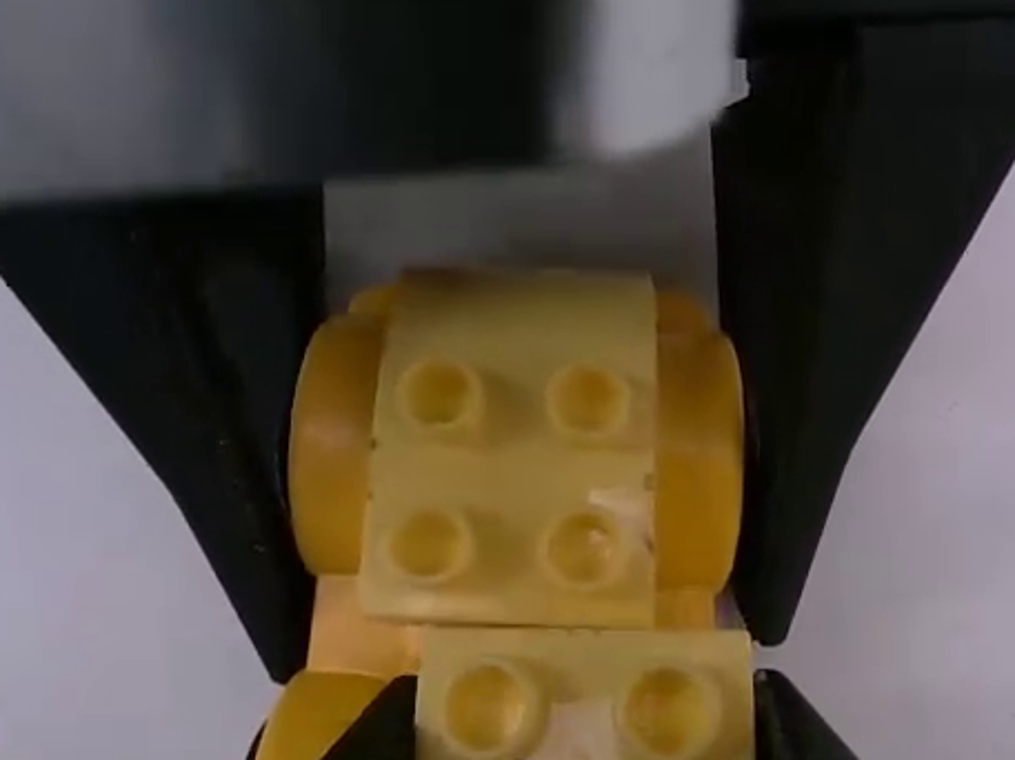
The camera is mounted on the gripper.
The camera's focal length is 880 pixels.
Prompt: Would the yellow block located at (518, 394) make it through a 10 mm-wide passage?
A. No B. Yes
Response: A. No

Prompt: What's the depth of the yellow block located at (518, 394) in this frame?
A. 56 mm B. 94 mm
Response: B. 94 mm

